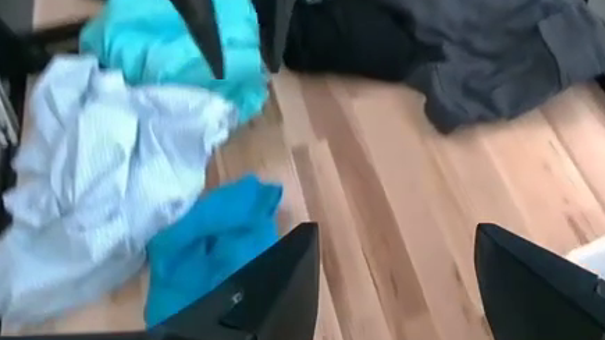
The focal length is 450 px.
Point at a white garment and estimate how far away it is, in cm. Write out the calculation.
Pixel: (120, 141)
Edge pixels: (73, 307), (139, 87)
Span in the image = sqrt((139 - 73)^2 + (307 - 87)^2) = 230 px
True span ≈ 23.1 cm
Depth = focal length * true span / span in the image = 450 * 23.1 / 230 = 45.2 cm
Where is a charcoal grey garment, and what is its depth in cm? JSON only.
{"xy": [515, 29], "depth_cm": 56.2}
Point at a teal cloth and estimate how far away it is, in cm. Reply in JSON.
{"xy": [138, 38], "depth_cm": 53.5}
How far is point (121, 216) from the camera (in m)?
0.442
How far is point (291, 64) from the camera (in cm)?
60.5
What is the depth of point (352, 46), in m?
0.571
